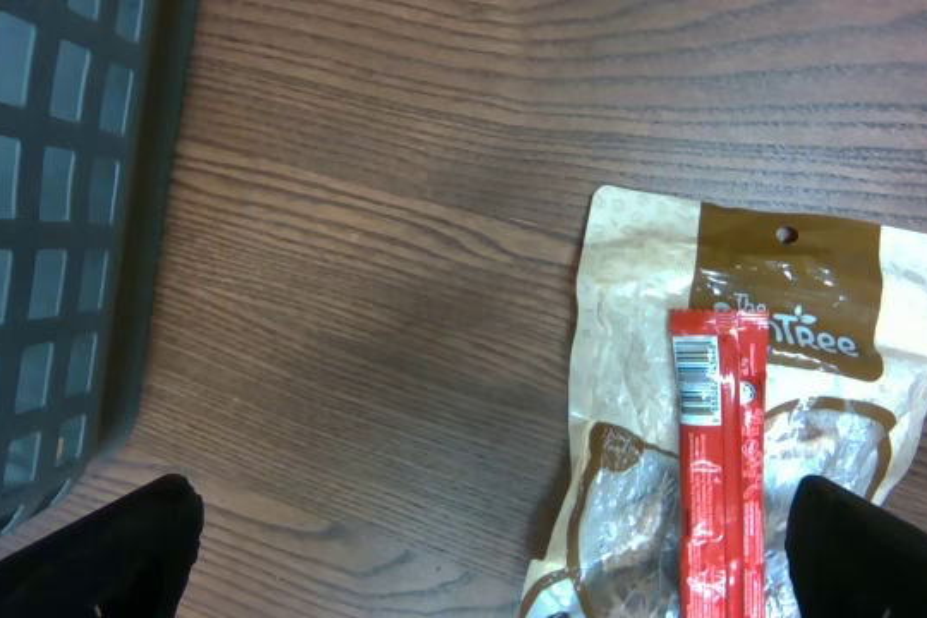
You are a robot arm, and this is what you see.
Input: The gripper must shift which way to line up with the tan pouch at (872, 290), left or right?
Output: Easy: right.
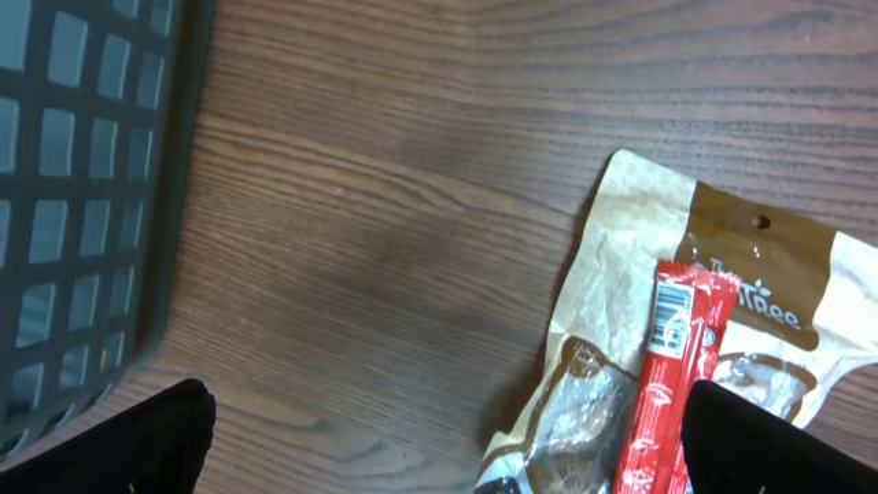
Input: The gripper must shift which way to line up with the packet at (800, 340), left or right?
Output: Easy: right.
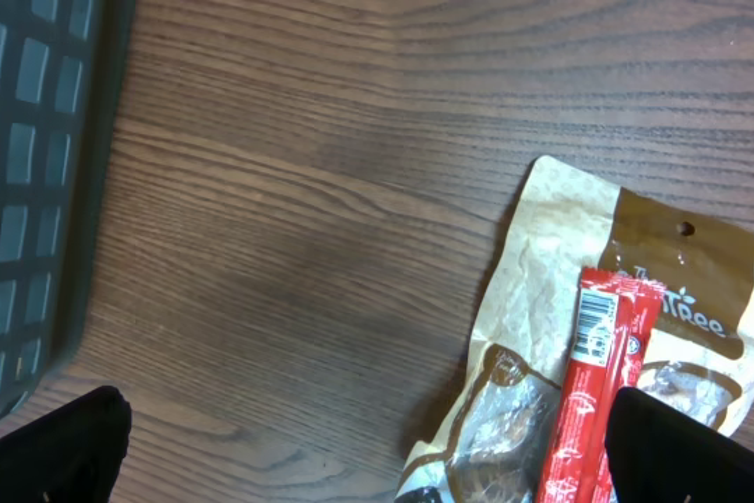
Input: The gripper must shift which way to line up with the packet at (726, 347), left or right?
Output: Easy: right.
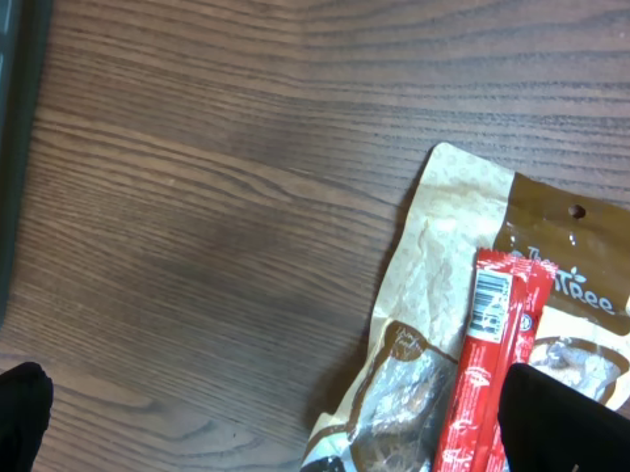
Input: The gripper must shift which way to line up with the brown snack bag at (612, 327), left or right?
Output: Easy: right.
